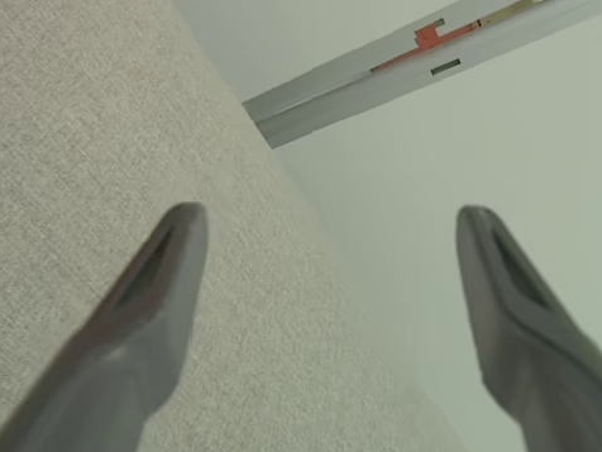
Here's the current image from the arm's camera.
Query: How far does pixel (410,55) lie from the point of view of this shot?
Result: Approximately 698 mm
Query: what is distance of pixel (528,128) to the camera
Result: Approximately 742 mm
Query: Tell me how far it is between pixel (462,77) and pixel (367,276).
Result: Approximately 327 mm
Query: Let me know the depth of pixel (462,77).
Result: Approximately 710 mm
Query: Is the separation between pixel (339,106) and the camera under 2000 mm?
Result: Yep
